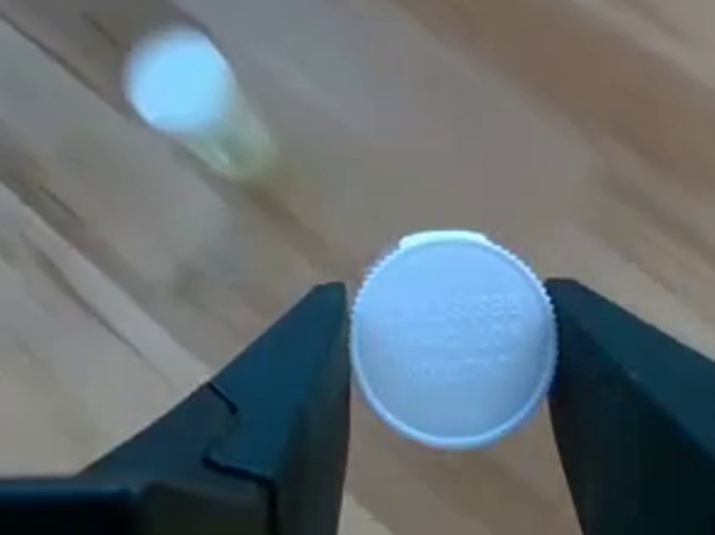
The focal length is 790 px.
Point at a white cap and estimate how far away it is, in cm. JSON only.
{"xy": [453, 339], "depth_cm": 9.4}
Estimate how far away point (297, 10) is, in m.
0.277
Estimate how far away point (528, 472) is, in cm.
22.1
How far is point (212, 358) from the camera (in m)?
0.245
